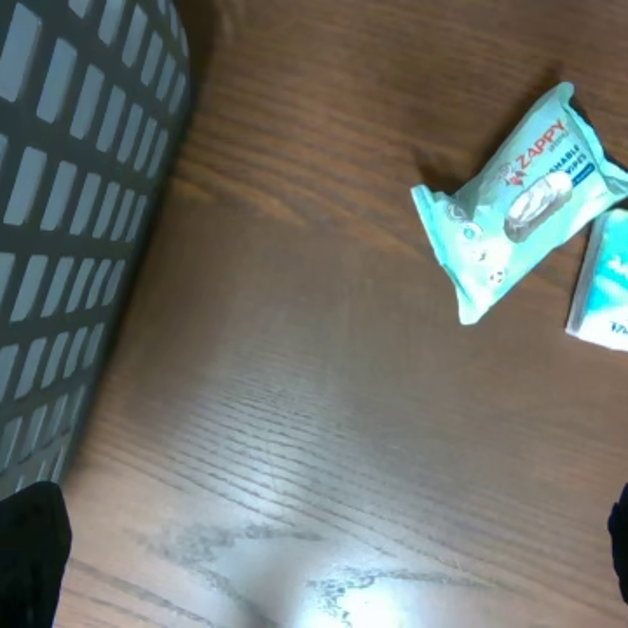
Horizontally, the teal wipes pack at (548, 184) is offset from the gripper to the right.
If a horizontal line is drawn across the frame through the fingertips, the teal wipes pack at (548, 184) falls above it.
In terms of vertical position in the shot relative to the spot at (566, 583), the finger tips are further up.
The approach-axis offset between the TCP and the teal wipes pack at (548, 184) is 22.6 centimetres.
